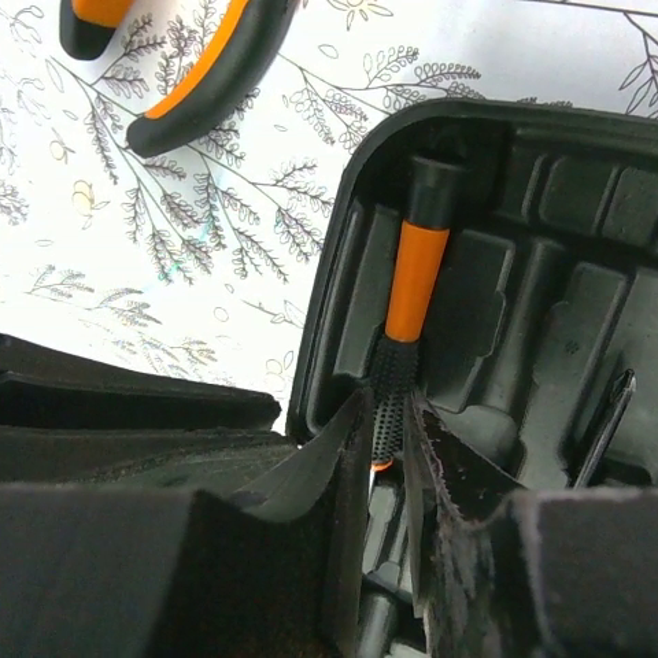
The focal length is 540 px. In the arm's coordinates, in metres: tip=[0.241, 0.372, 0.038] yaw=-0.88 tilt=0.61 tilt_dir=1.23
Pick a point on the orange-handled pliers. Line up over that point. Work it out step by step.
Orange-handled pliers: at (240, 51)
Where the gripper would land: (421, 357)
Gap right in the picture ≈ -0.048 m
Gap up in the picture ≈ 0.091 m
Picture right, in the arm's axes = (cos(yaw), sin(yaw)) = (cos(-0.88), sin(-0.88)) = (0.637, -0.771)
Picture up, in the arm's axes = (-sin(yaw), cos(yaw)) = (0.771, 0.637)
Move = gap right × picture right + gap up × picture up = -0.048 × (0.637, -0.771) + 0.091 × (0.771, 0.637) = (0.040, 0.095) m
New position = tip + move = (0.241, 0.372) + (0.040, 0.095) = (0.281, 0.467) m
Length of the move = √(0.040² + 0.095²) = 0.103 m
Lined up before moving (within 0.02 m)? 0.103 ≥ 0.02, so no
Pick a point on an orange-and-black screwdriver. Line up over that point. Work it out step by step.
Orange-and-black screwdriver: at (427, 225)
Where the gripper would land: (421, 357)
Gap right in the picture ≈ 0.010 m
Gap up in the picture ≈ 0.049 m
Picture right, in the arm's axes = (cos(yaw), sin(yaw)) = (cos(-0.88), sin(-0.88)) = (0.637, -0.771)
Picture up, in the arm's axes = (-sin(yaw), cos(yaw)) = (0.771, 0.637)
Move = gap right × picture right + gap up × picture up = 0.010 × (0.637, -0.771) + 0.049 × (0.771, 0.637) = (0.044, 0.024) m
New position = tip + move = (0.241, 0.372) + (0.044, 0.024) = (0.285, 0.396) m
Length of the move = √(0.044² + 0.024²) = 0.050 m
Lined up before moving (within 0.02 m)? 0.050 ≥ 0.02, so no
